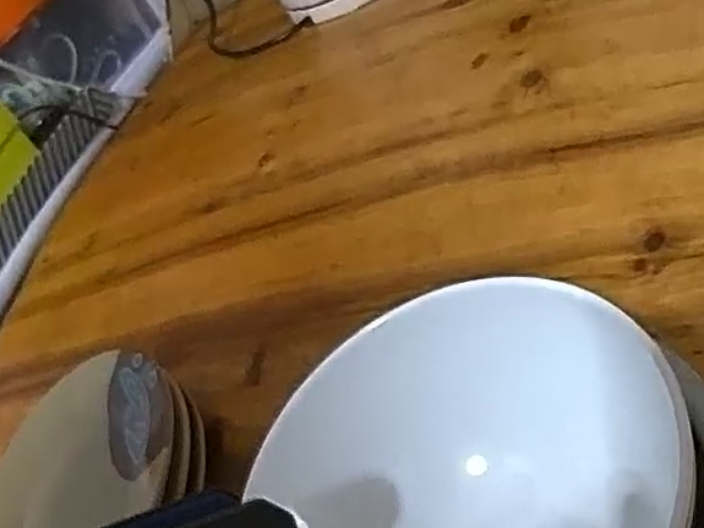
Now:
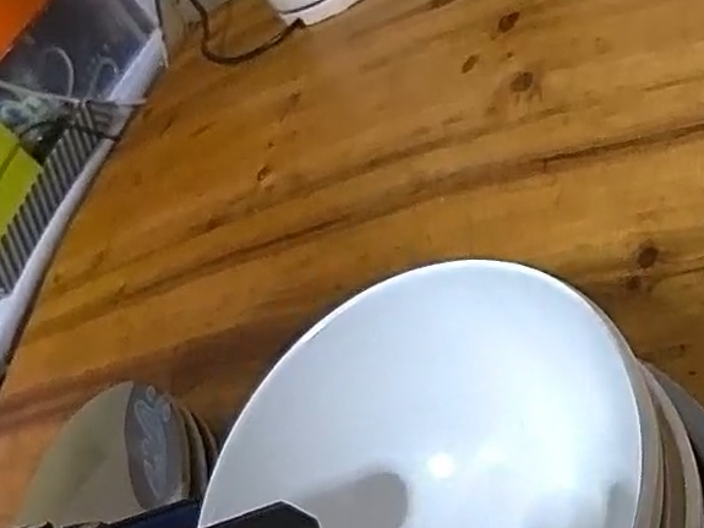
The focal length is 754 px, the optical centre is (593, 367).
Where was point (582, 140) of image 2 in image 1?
[589, 132]
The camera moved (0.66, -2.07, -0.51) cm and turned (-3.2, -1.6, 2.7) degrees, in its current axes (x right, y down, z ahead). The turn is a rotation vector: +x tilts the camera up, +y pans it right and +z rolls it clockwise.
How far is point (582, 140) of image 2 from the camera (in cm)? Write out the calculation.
Match in image 1: (589, 132)
Lens distortion: too large to triangulate
Estimated depth ≈ 30.6 cm
